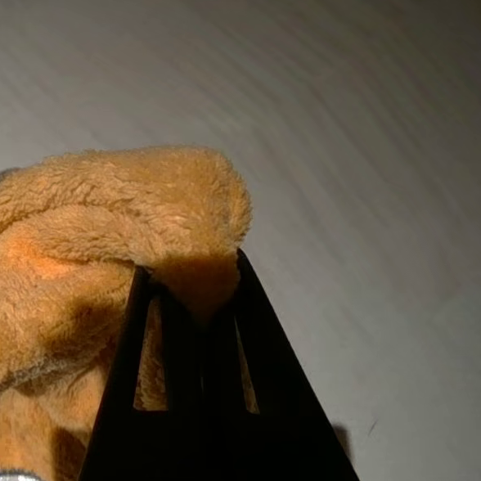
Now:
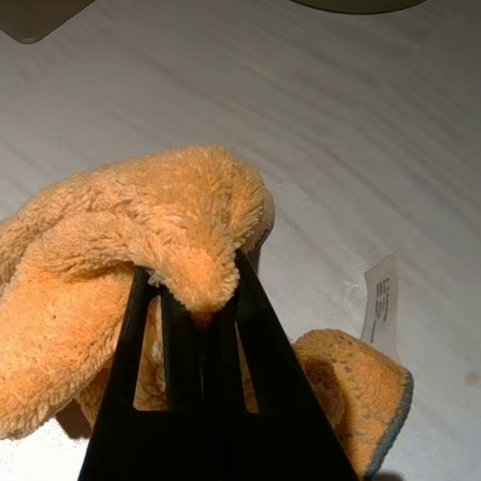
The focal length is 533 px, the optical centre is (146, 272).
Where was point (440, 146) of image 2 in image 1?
[411, 100]
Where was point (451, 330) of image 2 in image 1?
[383, 258]
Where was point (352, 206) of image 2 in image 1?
[324, 142]
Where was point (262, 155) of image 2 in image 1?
[254, 84]
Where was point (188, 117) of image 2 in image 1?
[194, 37]
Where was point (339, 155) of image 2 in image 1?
[321, 94]
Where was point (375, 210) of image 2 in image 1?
[343, 148]
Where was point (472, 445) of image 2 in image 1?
[379, 349]
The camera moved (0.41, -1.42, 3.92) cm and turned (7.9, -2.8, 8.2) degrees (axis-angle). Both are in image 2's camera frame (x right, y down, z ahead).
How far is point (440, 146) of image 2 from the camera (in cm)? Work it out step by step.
Match in image 1: (411, 100)
Lens distortion: small
Corrected for the turn = (411, 100) rotated by (-7.9, 2.8, -8.2) degrees = (411, 138)
Shift in x = 411 - 440 = -29 px
Pixels from centre = 411 - 146 = 265 px
Depth = (focal length * move right - pixels from centre * move ahead) / shift = (533 * 0.41 - 265 * 3.92) / (-29) = (218.53 - 1038.8) / (-29) = -820.27 / (-29) = 28.3 cm
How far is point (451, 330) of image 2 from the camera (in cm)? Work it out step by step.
Match in image 1: (383, 258)
Lens distortion: small
Corrected for the turn = (383, 258) rotated by (-7.9, 2.8, -8.2) degrees = (416, 295)
Shift in x = 416 - 451 = -35 px
Pixels from centre = 416 - 146 = 270 px
Depth = (focal length * move right - pixels from centre * move ahead) / shift = (533 * 0.41 - 270 * 3.92) / (-35) = (218.53 - 1058.4) / (-35) = -839.87 / (-35) = 24.0 cm
